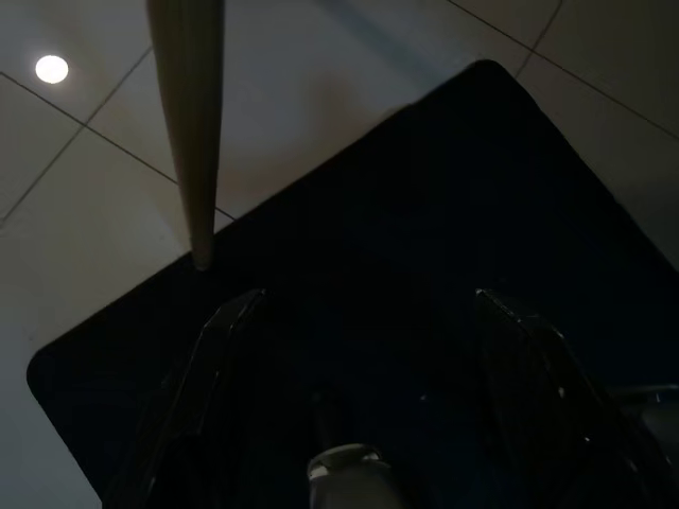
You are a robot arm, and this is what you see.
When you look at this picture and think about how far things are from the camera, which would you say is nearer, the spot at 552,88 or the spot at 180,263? The spot at 180,263.
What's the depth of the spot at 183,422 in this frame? About 6.4 centimetres.
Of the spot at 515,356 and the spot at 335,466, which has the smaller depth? The spot at 515,356.
